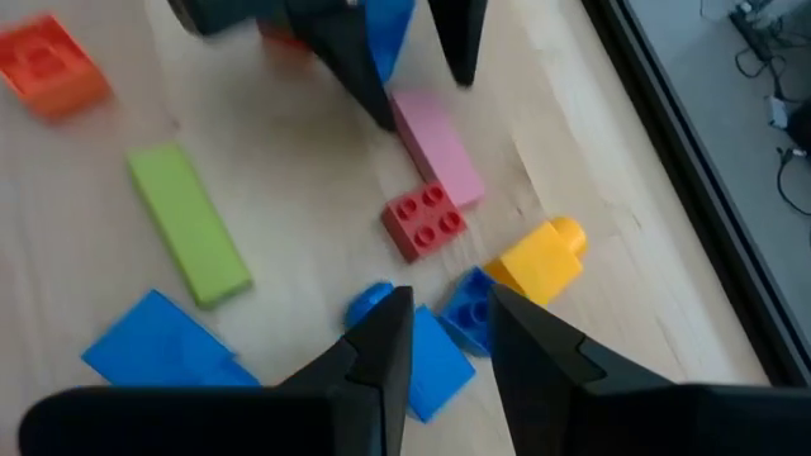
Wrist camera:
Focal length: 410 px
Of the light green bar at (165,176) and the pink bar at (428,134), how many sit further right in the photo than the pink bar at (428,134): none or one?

none

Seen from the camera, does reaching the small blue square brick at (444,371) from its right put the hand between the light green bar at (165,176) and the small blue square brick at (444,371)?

no

